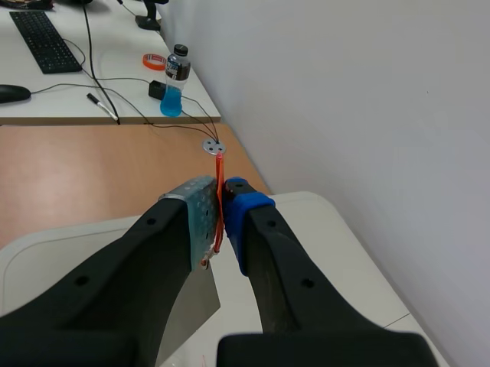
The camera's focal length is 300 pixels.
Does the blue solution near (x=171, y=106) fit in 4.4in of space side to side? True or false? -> true
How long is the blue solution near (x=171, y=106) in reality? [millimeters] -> 94mm
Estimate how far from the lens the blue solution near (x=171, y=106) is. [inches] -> 38.1in
